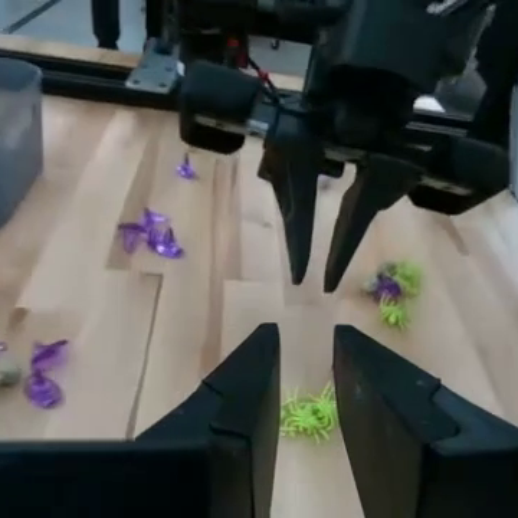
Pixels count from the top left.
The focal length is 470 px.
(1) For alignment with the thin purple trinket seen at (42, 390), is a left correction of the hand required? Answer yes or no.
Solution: Yes.
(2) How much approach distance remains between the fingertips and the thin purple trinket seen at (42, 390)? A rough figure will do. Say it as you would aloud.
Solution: Five inches.
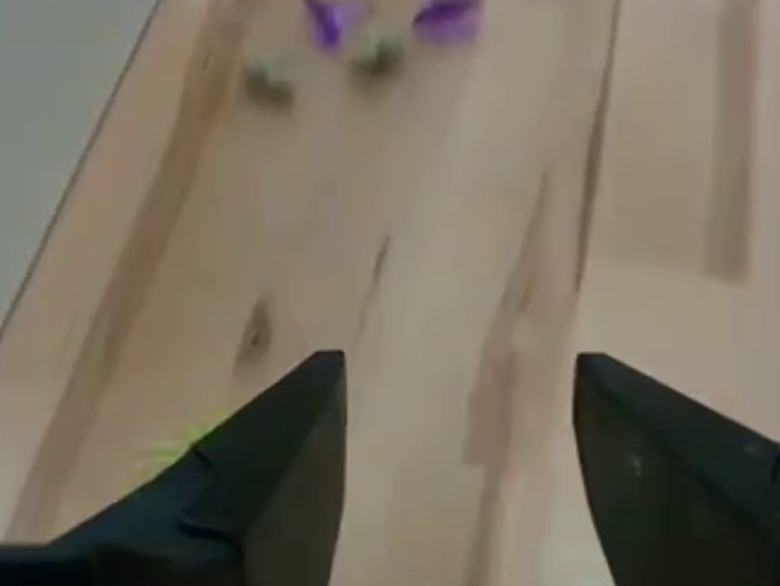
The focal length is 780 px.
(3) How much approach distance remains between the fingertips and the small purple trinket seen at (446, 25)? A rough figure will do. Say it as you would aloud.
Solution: Seven inches.
